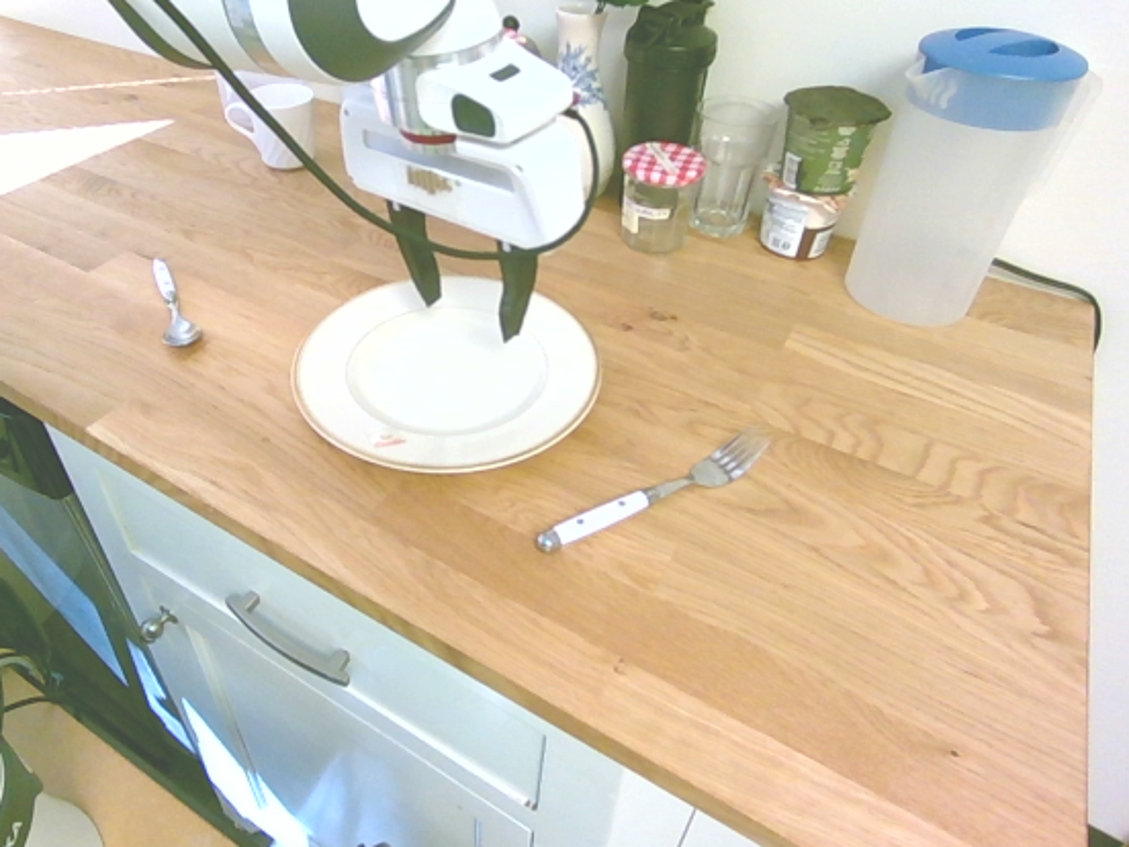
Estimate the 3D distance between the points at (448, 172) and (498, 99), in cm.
8.5
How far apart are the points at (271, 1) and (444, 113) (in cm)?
13.0
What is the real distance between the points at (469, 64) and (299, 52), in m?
0.116
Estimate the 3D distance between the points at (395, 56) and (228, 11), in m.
0.084
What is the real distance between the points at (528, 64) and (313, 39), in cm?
15.4
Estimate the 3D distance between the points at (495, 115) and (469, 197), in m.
0.083
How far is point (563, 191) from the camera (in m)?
0.484
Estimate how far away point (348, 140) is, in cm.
59.1
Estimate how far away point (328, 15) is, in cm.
36.8
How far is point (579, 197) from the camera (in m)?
0.498
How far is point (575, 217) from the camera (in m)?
0.500
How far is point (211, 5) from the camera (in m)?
0.398
